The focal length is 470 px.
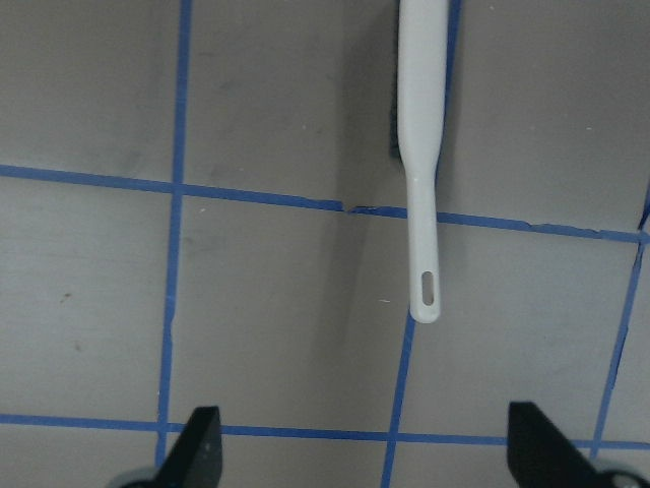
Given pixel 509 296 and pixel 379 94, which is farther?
pixel 509 296

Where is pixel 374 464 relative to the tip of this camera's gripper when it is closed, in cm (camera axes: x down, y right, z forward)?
(18.1, 3.6, 34.8)

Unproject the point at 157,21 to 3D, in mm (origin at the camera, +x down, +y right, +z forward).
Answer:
(-189, -149, 404)

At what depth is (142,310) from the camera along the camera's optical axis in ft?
1.470

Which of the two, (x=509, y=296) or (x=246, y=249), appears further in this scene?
(x=509, y=296)

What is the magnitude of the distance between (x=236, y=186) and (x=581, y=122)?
0.344m

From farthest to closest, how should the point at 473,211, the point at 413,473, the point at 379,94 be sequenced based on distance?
the point at 413,473 → the point at 473,211 → the point at 379,94

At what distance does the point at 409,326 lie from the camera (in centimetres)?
48.4

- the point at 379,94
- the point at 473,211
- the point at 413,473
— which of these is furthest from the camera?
the point at 413,473

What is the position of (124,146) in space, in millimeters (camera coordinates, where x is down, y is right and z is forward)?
(-84, -185, 419)

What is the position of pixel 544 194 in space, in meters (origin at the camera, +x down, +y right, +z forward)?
(-0.047, 0.216, 0.474)

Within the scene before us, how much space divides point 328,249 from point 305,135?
0.111m

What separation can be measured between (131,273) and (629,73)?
20.48 inches

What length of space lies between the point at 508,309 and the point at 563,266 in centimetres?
7.2

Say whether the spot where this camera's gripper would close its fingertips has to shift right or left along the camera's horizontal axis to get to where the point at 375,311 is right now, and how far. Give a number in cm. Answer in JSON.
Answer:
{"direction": "right", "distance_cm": 3.4}

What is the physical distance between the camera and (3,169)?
0.411 metres

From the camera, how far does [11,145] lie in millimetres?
408

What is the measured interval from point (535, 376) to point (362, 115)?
33.6cm

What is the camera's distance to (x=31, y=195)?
0.418 m

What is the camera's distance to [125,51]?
40.5 centimetres

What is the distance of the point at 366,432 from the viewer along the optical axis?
49.9cm

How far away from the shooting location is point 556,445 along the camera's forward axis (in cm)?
11.8

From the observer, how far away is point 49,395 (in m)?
0.452

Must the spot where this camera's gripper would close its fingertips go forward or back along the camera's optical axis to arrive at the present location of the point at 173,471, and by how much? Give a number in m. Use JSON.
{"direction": "back", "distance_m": 0.050}

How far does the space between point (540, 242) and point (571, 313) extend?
0.292ft

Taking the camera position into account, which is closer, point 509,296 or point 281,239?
point 281,239

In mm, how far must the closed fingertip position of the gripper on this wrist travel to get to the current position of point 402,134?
286
